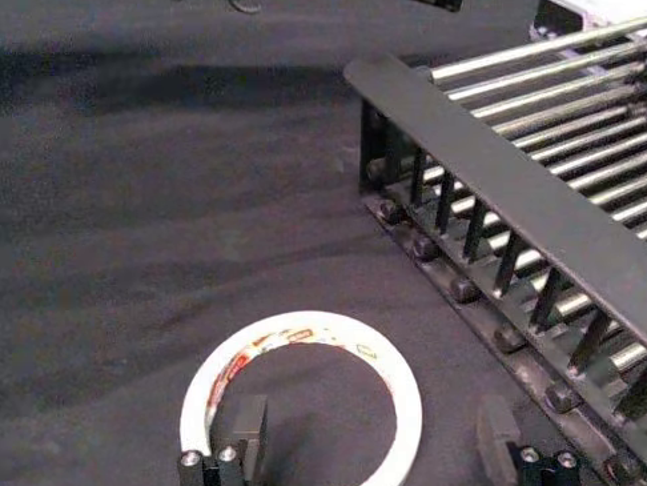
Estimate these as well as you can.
1. Estimate the distance between the camera and point (487,344).
~0.227 m
2. Depth estimate for point (121,31), please.
~0.519 m
3. Please report the distance between the lens and the black box at pixel (566,233).
~0.156 m
4. What depth would a depth sensor at the camera report for the white tape at pixel (306,333)?
~0.234 m
5. Which one is farther, camera-wise: point (253,220) or point (425,481)?
point (253,220)
6. Next: point (282,450) or point (96,12), which is closer to the camera?
point (282,450)
7. Where along the depth axis is point (385,442), counting from the camera?
~0.199 m
